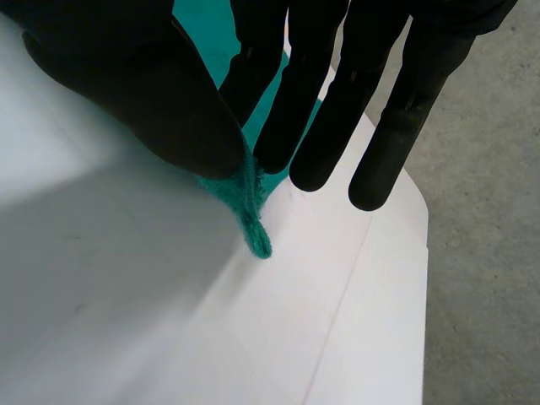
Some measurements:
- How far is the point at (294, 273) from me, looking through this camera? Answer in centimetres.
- About 26.1 centimetres
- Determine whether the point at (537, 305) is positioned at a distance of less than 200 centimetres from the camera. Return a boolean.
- True
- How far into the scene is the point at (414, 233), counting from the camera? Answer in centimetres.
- About 50.2 centimetres
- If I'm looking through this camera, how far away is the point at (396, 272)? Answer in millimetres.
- About 390 millimetres
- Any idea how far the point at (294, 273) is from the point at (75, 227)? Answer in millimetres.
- About 158 millimetres
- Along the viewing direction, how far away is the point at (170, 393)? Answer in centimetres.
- About 15.7 centimetres
